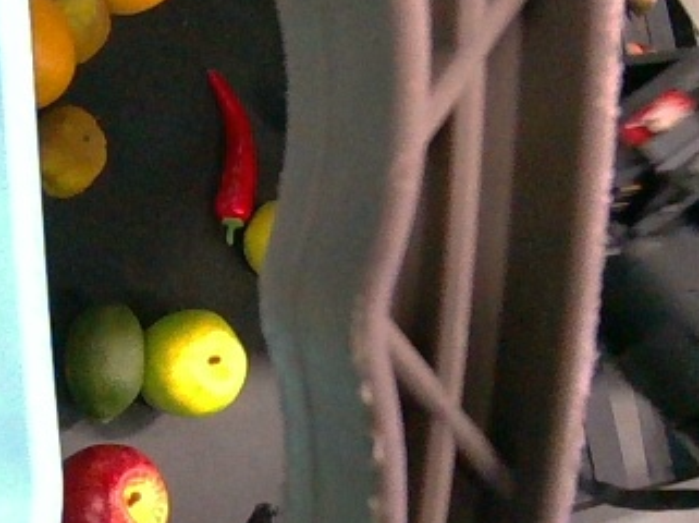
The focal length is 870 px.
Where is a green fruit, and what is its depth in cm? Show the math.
Pixel: (103, 362)
Edge pixels: (103, 306), (103, 421)
Apparent size = 421 − 306 = 115 px
True size ≈ 7.3 cm
Distance from the camera = focal length × true size / apparent size = 870 × 7.3 / 115 = 55.2 cm
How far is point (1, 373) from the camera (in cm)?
22.9
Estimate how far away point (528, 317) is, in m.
0.065
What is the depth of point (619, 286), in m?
0.276
